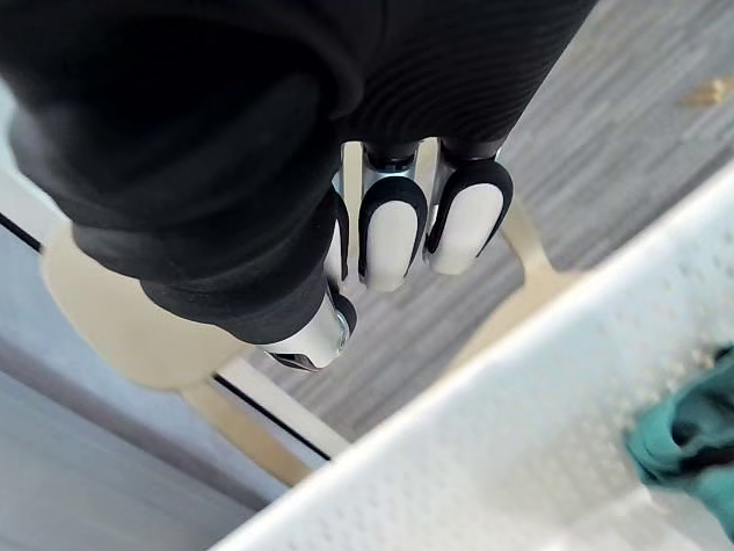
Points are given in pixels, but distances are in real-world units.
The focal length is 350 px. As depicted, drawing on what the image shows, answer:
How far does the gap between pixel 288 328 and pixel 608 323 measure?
0.189m

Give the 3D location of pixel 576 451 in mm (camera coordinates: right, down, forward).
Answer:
(130, 109, 217)

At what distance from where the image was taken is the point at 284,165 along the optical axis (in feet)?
0.184

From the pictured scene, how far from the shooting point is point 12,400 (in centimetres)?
36.7

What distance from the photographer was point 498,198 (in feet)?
0.321

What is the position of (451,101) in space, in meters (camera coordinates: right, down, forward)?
(0.017, -0.035, 0.072)

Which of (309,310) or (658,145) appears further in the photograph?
(658,145)

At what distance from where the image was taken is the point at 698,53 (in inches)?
41.55

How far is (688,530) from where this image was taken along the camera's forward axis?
0.197 meters

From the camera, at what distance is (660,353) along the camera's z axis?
0.674 feet

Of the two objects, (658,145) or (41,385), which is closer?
(41,385)

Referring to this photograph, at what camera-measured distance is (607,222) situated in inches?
35.59

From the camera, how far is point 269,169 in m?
0.054

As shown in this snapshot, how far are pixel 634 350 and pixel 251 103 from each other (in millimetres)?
239

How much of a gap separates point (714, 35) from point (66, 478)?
1.791 meters

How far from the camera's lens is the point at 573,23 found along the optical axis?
0.207 feet

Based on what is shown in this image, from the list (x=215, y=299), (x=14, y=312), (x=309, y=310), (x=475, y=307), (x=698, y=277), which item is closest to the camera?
(x=215, y=299)

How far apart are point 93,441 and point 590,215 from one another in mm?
1121

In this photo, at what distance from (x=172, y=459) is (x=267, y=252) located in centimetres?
55.1

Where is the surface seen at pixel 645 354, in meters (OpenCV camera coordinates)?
(0.160, 0.046, 0.205)

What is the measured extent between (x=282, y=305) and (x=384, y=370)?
0.948 metres

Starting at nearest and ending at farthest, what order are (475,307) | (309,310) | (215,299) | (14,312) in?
1. (215,299)
2. (309,310)
3. (14,312)
4. (475,307)

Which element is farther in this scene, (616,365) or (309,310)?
(616,365)
